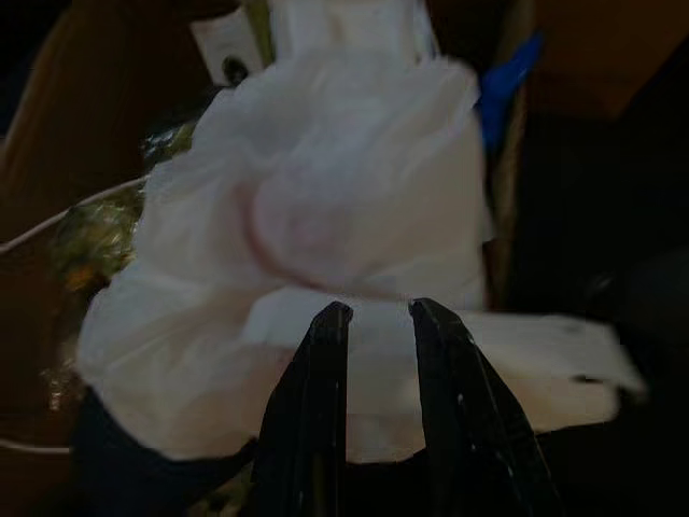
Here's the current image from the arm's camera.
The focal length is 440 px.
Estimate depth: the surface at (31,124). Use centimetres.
Around 28.2 cm.
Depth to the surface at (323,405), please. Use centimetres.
7.3 cm, roughly.
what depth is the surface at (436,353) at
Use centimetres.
Depth: 8.5 cm.
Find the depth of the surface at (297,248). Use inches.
I'd say 6.7 in.
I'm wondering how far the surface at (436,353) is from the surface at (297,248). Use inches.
Straight line: 3.7 in.
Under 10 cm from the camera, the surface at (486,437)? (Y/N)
Y
